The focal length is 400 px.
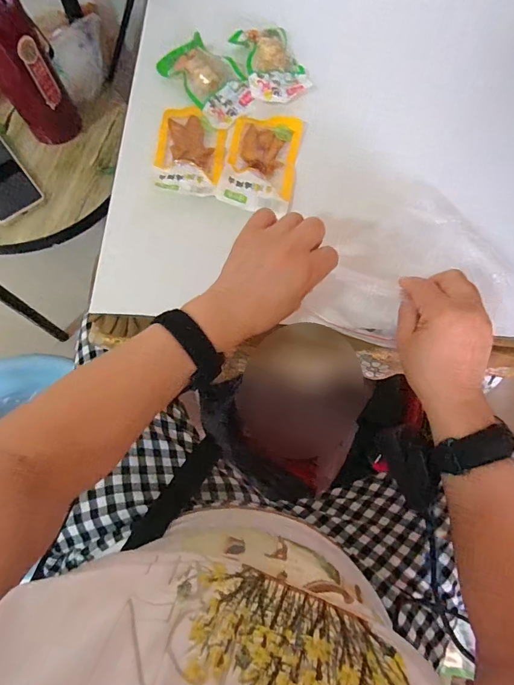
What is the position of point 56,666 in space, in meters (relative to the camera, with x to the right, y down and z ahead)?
(-0.089, 0.143, 0.177)

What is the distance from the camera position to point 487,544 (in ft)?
0.962

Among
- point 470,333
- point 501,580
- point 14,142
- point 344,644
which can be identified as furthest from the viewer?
point 14,142

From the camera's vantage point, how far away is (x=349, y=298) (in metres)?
0.416

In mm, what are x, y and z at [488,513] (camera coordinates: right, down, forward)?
(174, 129, 301)

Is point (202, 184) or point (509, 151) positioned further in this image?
point (509, 151)

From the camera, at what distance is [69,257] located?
2.410ft

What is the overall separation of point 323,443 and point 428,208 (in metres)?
0.405

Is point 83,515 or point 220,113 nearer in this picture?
point 83,515

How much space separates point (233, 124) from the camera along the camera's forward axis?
1.608 feet

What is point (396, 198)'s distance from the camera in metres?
0.475

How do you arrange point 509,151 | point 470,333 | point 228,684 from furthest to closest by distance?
point 509,151 > point 470,333 > point 228,684

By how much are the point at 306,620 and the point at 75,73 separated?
77.6 centimetres

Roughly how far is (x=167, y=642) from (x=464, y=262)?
43.2 cm

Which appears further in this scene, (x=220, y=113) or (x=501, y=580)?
(x=220, y=113)

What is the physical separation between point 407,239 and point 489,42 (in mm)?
376

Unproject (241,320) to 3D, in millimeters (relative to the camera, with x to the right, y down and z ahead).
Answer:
(-13, -18, 326)

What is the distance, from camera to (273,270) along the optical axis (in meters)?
0.327

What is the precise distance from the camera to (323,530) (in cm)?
45.6

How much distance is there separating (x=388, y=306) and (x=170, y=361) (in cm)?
22.9

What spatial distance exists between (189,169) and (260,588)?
42.2cm

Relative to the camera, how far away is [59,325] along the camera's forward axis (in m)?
0.792

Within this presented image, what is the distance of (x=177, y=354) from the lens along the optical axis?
30.7cm
